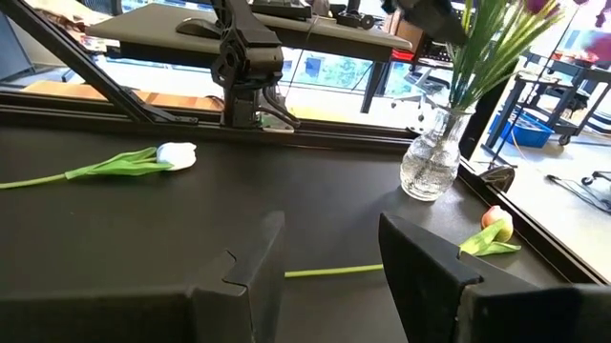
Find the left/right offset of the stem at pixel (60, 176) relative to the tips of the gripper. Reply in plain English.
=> I'd say 28.7 cm left.
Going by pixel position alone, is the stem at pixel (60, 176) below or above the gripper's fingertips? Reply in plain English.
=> The stem at pixel (60, 176) appears above the gripper's fingertips in the shot.
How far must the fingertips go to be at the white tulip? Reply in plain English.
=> I estimate 32.7 cm.
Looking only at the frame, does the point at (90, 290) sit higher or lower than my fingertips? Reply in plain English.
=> In the frame, the point at (90, 290) appears lower than the fingertips.
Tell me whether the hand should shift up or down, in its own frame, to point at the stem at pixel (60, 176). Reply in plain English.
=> Move the gripper down.
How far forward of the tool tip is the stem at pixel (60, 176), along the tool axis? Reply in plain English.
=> 21.9 cm.
